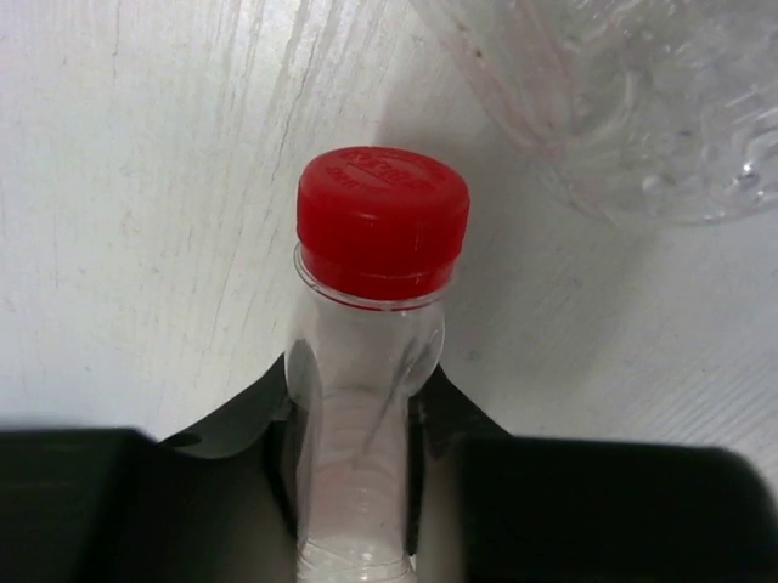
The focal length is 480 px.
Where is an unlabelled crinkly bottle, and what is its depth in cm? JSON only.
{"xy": [608, 97], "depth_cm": 10.8}
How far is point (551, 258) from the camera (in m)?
0.133
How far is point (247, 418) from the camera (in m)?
0.086
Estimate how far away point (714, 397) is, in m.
0.157
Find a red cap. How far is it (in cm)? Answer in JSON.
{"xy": [383, 219], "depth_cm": 9.2}
